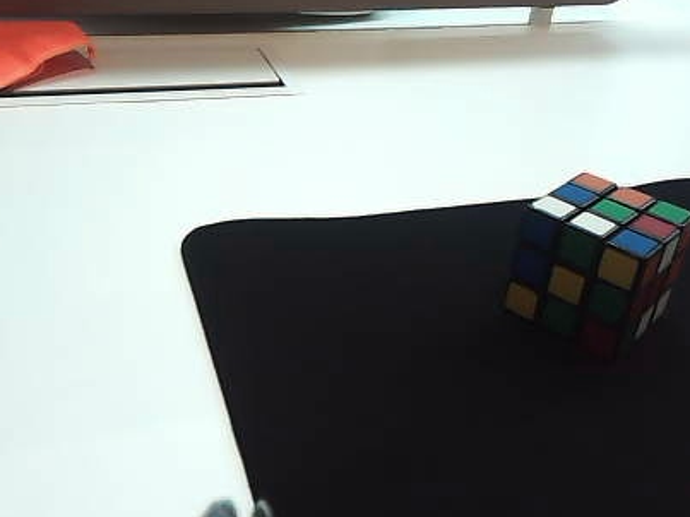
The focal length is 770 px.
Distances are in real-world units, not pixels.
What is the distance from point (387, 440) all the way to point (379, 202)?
0.19 meters

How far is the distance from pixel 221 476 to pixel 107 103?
1.170 feet

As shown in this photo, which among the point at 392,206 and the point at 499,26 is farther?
the point at 499,26

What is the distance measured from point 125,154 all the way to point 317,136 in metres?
0.13

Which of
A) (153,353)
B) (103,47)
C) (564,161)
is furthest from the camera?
(103,47)

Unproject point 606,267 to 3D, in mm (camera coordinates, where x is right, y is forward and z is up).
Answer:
(112, 339, -4)

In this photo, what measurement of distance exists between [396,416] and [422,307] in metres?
0.08

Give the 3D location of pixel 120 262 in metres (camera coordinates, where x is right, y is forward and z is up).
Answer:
(-0.115, 0.394, -0.002)

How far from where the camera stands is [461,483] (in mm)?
294

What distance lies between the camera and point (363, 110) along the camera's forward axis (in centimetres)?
59.0

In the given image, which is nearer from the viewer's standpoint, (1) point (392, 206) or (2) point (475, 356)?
(2) point (475, 356)

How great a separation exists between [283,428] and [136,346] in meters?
0.08

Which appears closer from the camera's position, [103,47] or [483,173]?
[483,173]

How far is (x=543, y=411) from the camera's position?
1.080 ft

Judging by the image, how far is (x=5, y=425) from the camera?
299 millimetres

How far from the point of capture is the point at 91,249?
0.40 metres

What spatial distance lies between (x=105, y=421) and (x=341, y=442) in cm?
9.3

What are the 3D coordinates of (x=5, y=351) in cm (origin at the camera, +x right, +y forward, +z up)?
(-14.6, 33.3, -4.0)

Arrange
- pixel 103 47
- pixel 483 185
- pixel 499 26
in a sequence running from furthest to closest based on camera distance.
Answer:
pixel 499 26 > pixel 103 47 > pixel 483 185

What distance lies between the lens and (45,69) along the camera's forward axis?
0.60 m

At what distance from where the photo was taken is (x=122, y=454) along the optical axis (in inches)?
11.54

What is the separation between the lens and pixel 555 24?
0.82m

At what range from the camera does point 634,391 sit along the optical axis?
346 mm
